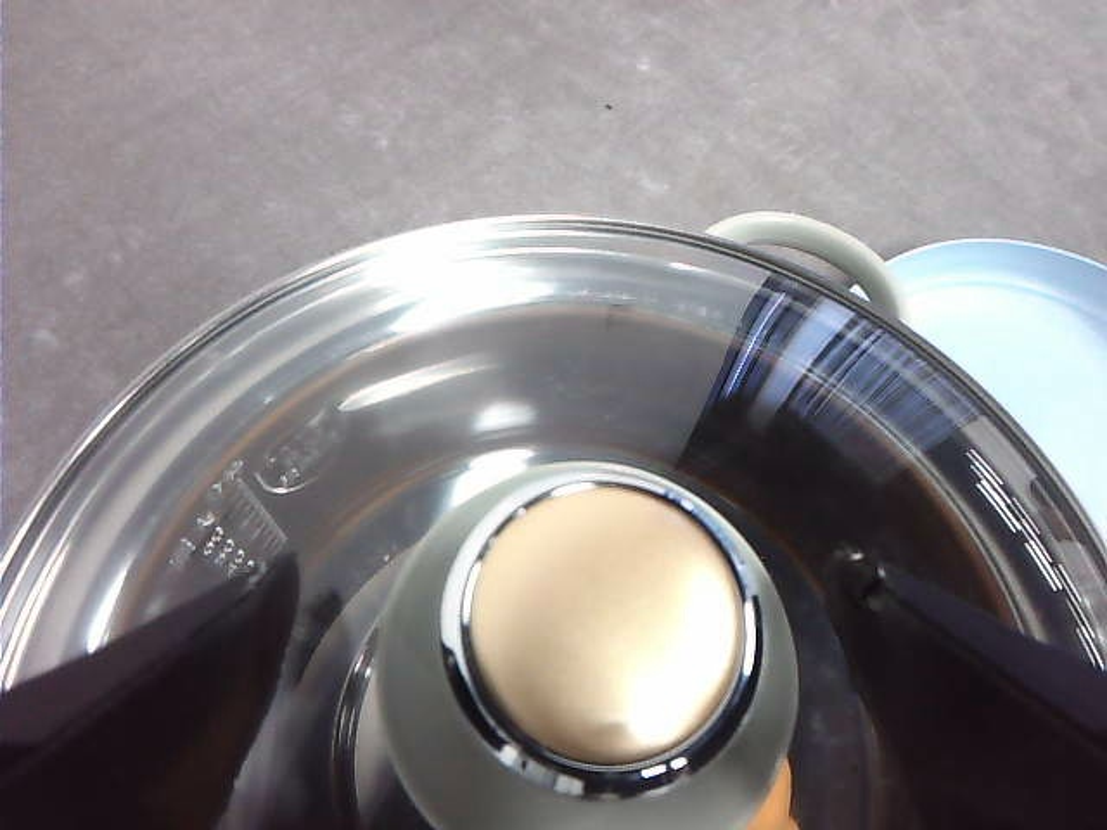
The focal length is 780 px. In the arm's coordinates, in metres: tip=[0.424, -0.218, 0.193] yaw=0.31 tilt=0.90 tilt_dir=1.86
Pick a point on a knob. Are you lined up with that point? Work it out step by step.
Knob: pixel (606, 633)
Where the gripper would land if lowered straight down: (565, 574)
Error right in the image ≈ 0.006 m
Error up in the image ≈ -0.014 m
Image right, in the arm's axes = (cos(yaw), sin(yaw)) = (cos(0.31), sin(0.31)) = (0.952, 0.305)
Image up, in the arm's axes = (-sin(yaw), cos(yaw)) = (-0.305, 0.952)
Move = error right × image right + error up × image up = 0.006 × (0.952, 0.305) + (-0.014) × (-0.305, 0.952) = (0.010, -0.011) m
New position = tip + move = (0.424, -0.218) + (0.010, -0.011) = (0.434, -0.229) m
Length of the move = √(0.010² + (-0.011)²) = 0.015 m
Lined up (within 0.02 m)? 0.015 < 0.02, so yes
